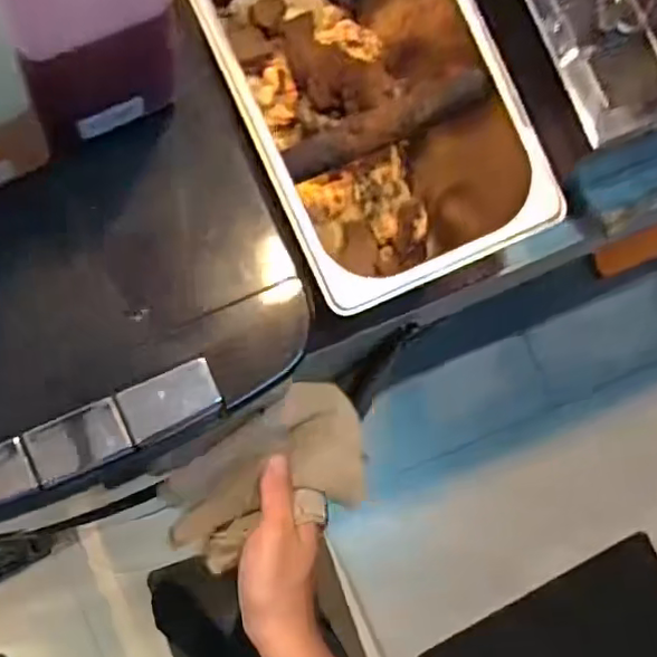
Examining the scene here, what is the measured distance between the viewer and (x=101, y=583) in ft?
4.055

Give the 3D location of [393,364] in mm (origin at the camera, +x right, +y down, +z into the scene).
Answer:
(163, 121, 1825)

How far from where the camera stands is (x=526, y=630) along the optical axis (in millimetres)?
1535

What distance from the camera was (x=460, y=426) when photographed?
189.5 centimetres

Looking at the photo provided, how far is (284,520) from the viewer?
0.394 m

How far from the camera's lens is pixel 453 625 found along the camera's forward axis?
6.483 ft

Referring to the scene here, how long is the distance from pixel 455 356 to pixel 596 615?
0.715 meters

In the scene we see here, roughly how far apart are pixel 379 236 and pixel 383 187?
1.50 inches

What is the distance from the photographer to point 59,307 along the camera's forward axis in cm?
42.4

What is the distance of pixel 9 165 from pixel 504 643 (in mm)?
1583

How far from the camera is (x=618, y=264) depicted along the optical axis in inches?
60.02

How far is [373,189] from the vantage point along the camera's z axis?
0.604 metres

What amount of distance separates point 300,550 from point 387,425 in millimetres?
1522

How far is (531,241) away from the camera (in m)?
0.670

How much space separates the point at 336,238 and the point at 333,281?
145 mm

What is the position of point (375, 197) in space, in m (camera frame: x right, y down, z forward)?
(0.033, -0.097, 0.603)

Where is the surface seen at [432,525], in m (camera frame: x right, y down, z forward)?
(0.316, 0.616, 1.979)

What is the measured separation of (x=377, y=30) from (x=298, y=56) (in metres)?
0.088
